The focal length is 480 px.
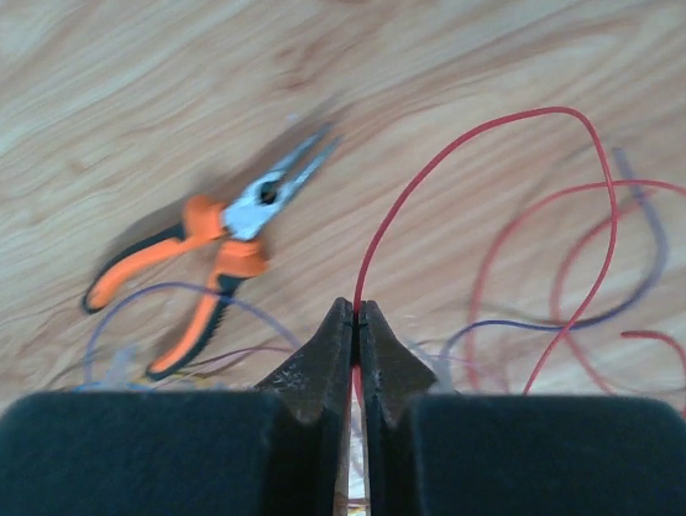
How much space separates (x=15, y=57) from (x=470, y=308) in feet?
0.86

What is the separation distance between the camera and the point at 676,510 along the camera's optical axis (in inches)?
1.15

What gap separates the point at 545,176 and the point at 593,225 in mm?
31

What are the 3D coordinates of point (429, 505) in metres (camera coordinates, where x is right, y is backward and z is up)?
(0.006, -0.031, -0.016)

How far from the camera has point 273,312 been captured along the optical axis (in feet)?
0.81

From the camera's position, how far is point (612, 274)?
214 mm

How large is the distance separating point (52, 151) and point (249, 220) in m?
0.12

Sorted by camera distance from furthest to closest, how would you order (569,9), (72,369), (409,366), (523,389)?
(72,369), (523,389), (569,9), (409,366)

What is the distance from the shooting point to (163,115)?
238 millimetres

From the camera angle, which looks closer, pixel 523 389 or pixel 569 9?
pixel 569 9

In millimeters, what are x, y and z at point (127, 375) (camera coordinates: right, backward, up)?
(-120, -272, -65)

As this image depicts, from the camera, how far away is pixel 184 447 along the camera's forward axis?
0.03 m

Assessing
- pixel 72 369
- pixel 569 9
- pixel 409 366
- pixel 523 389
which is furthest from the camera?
pixel 72 369

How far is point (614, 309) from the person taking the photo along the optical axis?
0.22 meters

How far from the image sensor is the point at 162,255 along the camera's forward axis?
0.23 metres

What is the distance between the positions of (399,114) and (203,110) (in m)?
0.10

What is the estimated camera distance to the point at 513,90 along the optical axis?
20.7cm

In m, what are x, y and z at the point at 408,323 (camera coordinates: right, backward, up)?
(0.032, -0.236, -0.032)

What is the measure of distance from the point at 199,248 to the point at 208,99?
7.4 cm

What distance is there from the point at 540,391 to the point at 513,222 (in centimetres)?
8.9

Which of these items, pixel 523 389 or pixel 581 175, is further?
pixel 523 389

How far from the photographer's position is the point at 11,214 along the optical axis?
0.27 meters

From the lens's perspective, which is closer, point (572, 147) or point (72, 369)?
point (572, 147)
